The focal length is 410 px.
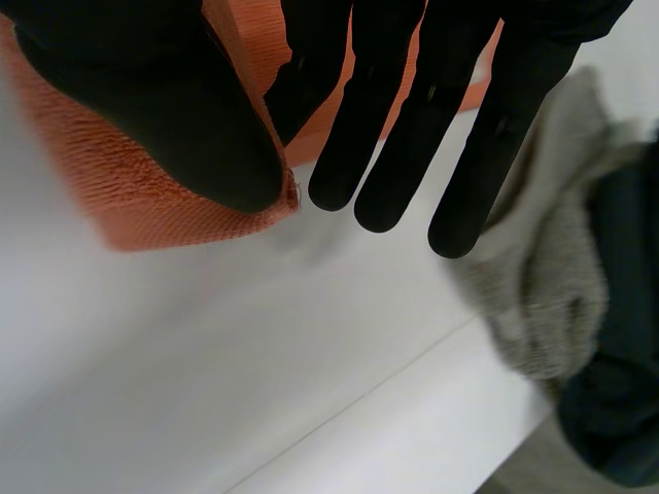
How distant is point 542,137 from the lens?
269mm

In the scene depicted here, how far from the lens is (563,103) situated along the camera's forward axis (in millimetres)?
291

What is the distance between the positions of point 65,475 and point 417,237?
19.6 centimetres

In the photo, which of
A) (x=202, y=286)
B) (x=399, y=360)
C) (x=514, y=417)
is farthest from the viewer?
(x=514, y=417)

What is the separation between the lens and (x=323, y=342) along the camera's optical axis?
0.20m

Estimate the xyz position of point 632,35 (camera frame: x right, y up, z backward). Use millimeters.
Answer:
(312, 212, -409)

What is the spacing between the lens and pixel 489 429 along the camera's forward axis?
0.27 m

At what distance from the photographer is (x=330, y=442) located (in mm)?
208

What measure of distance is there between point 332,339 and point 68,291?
119 mm

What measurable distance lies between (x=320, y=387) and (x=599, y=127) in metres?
0.31

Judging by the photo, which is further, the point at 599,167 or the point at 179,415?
the point at 599,167

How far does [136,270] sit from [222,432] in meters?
0.08

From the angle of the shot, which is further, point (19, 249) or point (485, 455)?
point (485, 455)

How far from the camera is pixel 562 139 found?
0.29 meters

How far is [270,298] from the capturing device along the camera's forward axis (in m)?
0.19

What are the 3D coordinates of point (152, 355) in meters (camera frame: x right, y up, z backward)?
(-0.070, -0.045, -0.164)

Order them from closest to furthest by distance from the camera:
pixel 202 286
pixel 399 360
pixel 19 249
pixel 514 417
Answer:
pixel 19 249 < pixel 202 286 < pixel 399 360 < pixel 514 417

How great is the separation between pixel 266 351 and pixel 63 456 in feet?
0.28

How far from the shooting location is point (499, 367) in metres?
0.28

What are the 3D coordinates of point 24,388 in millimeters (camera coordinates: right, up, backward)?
(-107, -51, -142)

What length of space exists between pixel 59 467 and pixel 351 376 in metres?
0.13

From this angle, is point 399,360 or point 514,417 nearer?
point 399,360

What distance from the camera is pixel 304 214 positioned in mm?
197
